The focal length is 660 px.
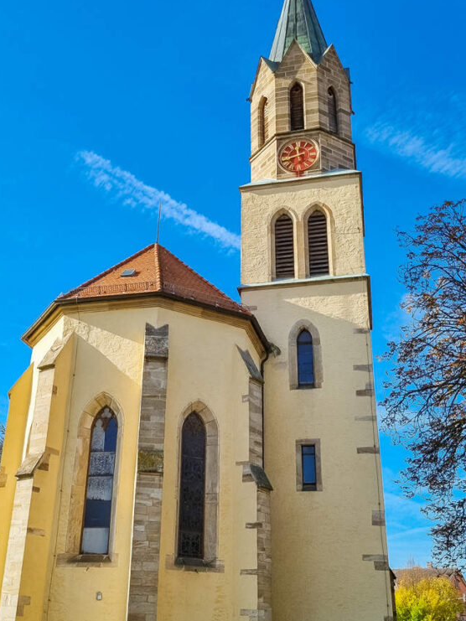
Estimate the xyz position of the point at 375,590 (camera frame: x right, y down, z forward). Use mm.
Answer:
(3704, 7305, 17173)

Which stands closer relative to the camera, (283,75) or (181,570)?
(181,570)

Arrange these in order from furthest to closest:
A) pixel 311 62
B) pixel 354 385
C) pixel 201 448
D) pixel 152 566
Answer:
pixel 311 62 → pixel 354 385 → pixel 201 448 → pixel 152 566

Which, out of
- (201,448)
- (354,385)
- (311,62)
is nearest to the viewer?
(201,448)

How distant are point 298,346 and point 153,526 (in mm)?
8836

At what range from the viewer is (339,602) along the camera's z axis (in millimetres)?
17260

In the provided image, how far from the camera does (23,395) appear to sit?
17503mm

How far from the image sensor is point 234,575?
14574 mm

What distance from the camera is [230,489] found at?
604 inches

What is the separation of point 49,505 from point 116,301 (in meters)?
5.09

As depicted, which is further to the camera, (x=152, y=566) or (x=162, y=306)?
(x=162, y=306)

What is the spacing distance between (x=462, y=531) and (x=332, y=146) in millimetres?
13992

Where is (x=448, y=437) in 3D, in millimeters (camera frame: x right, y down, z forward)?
(5110, 3031, 15900)

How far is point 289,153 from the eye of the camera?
23.9 metres

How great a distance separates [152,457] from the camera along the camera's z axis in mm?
14147

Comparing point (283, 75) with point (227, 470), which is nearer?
point (227, 470)

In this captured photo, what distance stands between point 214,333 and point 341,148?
10540mm

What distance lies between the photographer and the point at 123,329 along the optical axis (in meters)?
16.0

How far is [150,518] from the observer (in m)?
13.6

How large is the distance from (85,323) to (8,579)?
616cm

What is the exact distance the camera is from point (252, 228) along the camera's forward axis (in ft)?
75.9

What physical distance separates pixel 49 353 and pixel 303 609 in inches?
375

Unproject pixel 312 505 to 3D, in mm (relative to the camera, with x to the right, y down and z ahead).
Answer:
(2218, 5479, 18491)
